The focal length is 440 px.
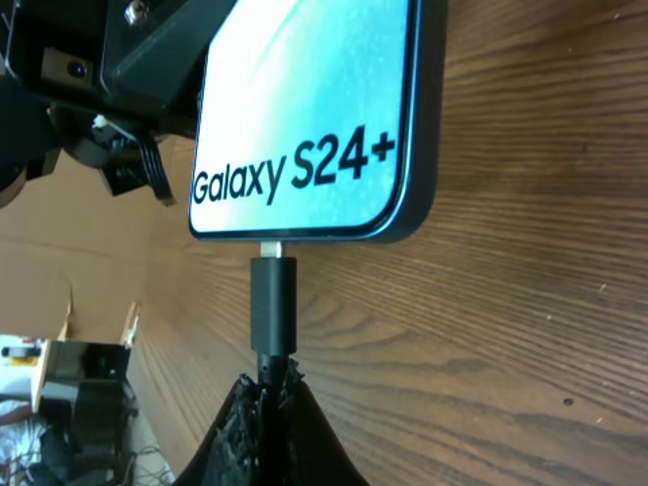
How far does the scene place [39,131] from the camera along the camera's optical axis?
17.7cm

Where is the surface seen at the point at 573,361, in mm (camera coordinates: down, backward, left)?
(47, -183, -99)

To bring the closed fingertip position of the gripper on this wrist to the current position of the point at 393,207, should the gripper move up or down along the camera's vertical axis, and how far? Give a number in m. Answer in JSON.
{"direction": "up", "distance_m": 0.040}

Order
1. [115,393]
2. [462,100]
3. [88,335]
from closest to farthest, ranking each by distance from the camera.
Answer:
[462,100]
[88,335]
[115,393]

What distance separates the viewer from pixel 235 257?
45.5 centimetres

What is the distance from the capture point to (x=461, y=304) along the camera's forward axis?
0.229m

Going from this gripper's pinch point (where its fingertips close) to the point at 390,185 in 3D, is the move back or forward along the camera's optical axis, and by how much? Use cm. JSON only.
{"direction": "back", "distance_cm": 2.6}

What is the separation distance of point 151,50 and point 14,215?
0.627 m

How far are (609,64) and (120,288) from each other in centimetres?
69.9

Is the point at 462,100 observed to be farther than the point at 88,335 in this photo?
No

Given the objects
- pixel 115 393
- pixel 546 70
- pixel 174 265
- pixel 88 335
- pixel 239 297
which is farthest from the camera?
pixel 115 393

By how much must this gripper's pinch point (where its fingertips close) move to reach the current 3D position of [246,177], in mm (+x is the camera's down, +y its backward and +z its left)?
(-49, -1, 8)

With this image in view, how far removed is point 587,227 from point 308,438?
0.168 metres

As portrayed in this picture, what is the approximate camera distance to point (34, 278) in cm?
62.2

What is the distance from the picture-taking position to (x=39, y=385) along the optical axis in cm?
284.4

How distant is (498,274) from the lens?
0.216 metres

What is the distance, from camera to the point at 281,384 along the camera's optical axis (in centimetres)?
8.2

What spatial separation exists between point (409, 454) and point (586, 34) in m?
0.219

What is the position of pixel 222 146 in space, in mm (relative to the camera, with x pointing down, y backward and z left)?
(-23, -104, 25)

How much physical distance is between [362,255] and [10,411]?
3.543 meters

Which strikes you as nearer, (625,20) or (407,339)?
(625,20)

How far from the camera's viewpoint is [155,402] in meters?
0.584

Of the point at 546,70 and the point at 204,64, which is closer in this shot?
the point at 204,64

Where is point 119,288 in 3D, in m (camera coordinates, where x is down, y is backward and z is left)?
(0.075, -0.698, 0.341)

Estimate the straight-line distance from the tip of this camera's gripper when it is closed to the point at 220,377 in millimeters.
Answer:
368

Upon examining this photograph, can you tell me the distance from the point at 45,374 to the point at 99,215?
2.993 meters

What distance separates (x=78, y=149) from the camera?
0.678ft
